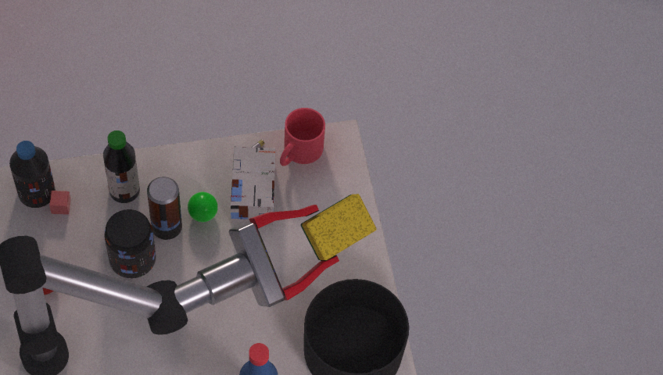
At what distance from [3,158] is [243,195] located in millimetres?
1268

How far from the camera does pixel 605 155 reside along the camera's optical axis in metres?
3.621

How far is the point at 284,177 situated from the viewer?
2.546 metres

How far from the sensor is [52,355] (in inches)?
91.00

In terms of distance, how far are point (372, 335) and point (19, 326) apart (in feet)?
1.906

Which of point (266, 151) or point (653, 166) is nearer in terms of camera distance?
point (266, 151)

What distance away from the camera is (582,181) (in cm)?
357.9

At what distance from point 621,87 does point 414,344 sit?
3.047 feet

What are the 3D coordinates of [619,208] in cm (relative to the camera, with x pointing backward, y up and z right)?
(-354.4, -5.3, 71.4)

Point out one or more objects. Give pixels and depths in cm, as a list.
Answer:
- box (252, 183): 246.3 cm
- jar (130, 244): 234.1 cm

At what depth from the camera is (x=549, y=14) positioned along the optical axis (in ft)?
12.583

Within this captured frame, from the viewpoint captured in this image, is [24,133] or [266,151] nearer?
[266,151]

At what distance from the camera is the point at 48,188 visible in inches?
96.90

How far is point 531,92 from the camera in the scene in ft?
12.158

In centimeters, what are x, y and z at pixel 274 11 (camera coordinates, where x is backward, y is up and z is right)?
(-379.6, 46.8, -15.1)

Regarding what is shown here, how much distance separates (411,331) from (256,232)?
46.77 inches

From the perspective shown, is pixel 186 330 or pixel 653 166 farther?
pixel 653 166

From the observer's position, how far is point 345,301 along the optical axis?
7.894 ft
